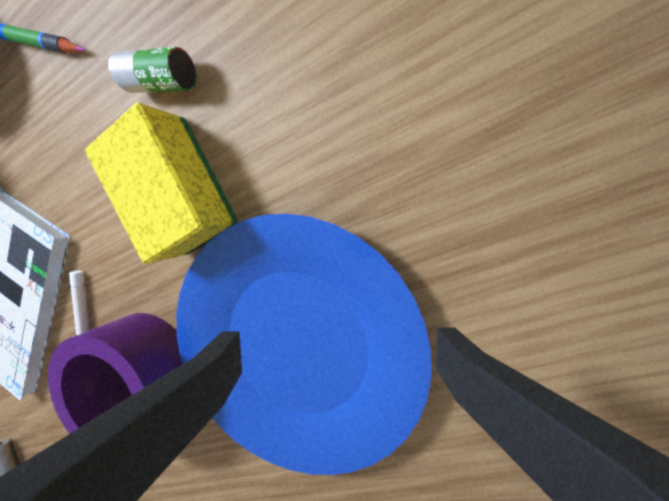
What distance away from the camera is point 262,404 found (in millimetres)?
243

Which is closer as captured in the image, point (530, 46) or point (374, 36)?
point (530, 46)

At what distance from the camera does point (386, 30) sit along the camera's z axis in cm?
18.0

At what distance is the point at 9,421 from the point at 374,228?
1.594 feet

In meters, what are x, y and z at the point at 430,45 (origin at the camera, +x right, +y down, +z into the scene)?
(0.055, -0.117, 0.174)

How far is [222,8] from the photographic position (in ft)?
0.68

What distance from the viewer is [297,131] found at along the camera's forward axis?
20.5 cm

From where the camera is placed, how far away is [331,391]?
225mm

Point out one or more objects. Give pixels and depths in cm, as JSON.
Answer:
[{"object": "battery", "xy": [153, 70], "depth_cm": 20.1}, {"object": "marker", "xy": [29, 37], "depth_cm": 24.6}, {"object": "plate", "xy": [309, 342], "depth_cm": 22.4}, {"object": "sponge", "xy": [160, 184], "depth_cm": 19.5}, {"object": "pen", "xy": [79, 302], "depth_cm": 28.4}, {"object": "book", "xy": [12, 286], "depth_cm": 30.0}]

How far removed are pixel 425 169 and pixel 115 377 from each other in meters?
0.32

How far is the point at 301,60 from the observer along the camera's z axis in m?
0.20

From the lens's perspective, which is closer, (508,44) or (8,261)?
(508,44)

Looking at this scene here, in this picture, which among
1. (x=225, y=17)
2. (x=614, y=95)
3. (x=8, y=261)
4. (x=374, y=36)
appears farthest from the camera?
(x=8, y=261)

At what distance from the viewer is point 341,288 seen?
20.8 cm

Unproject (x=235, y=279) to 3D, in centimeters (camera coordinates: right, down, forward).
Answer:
(-7.3, 2.2, 22.9)

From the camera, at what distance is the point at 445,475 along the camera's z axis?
214 millimetres

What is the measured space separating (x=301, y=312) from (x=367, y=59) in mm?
171

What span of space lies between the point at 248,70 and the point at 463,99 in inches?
5.55
